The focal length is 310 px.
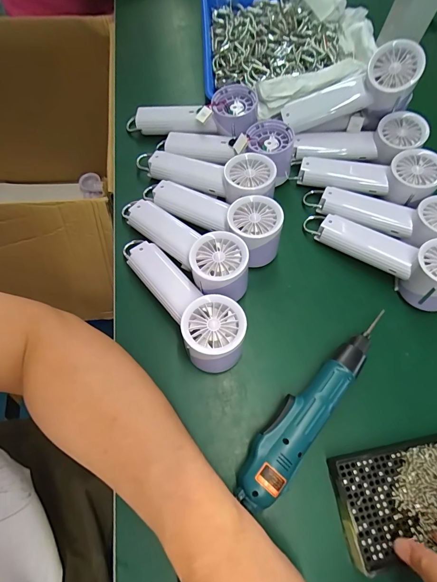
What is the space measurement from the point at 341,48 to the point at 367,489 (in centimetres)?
61.8

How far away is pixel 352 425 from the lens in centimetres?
33.6

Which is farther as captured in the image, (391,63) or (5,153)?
(5,153)

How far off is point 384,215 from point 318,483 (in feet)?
1.07

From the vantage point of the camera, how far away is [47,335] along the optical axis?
0.29 m

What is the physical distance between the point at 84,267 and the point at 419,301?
18.35 inches

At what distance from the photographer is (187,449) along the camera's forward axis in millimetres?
258

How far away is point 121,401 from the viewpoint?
0.27 metres

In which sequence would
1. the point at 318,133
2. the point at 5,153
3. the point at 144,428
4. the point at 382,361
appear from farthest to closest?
the point at 5,153, the point at 318,133, the point at 382,361, the point at 144,428

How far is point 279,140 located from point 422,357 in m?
0.32

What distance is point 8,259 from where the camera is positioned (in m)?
0.48

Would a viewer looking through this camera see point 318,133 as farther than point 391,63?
Yes

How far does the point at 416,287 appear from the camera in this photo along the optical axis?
1.162 feet

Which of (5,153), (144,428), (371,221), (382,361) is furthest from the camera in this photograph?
(5,153)

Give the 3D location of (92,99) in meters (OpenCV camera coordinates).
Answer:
(-0.279, -0.424, 0.696)

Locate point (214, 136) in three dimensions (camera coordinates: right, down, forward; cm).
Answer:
(-0.5, -21.6, 43.9)

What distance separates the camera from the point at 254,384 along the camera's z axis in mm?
343

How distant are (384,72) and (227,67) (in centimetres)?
24.1

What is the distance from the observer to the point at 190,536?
0.719ft

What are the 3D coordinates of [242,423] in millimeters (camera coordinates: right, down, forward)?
(25, 137, 327)

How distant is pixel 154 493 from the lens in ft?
0.76

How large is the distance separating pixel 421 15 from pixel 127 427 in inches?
22.76

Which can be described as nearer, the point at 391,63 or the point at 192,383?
the point at 192,383
